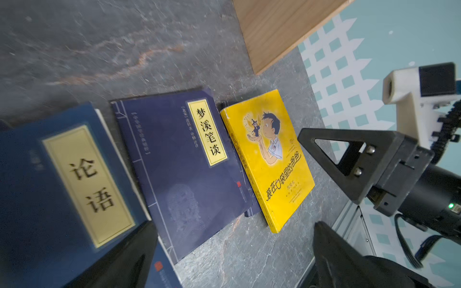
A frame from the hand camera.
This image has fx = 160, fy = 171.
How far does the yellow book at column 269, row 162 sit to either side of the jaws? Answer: right: 6.7 centimeters
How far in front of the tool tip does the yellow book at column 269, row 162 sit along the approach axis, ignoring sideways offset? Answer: 17.6 centimeters
